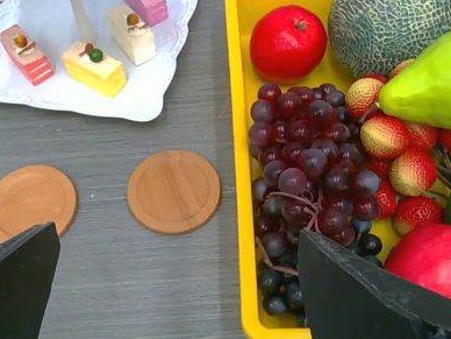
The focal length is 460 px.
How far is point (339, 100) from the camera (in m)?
0.427
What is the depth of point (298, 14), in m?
0.442
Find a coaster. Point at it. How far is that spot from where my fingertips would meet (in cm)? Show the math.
Where the fingertips would meet: pixel (174, 241), depth ≈ 14.9 cm
Coaster: pixel (174, 185), depth ≈ 43.6 cm
Ahead = object depth - fingertip depth = 43.6 - 14.9 = 28.7 cm
Right of the fingertips ≈ -0.5 cm
Down from the fingertips ≈ -1.8 cm
Total distance = √(ahead² + right² + down²) = √(28.7² + (-0.5)² + (-1.8)²) = 28.8 cm
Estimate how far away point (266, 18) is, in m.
0.454
